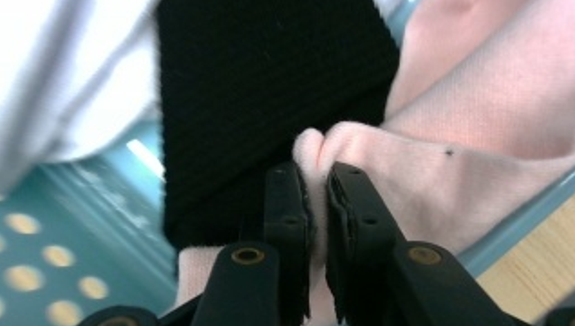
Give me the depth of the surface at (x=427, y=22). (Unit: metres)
About 0.125 m.
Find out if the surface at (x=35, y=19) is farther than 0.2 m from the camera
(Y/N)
N
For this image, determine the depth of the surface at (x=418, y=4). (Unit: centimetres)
About 12.6 cm from the camera.
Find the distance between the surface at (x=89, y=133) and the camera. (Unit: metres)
Its depth is about 0.125 m.
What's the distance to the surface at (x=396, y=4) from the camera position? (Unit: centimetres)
Estimated at 12.8 cm.
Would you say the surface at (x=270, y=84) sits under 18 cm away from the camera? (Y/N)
Y
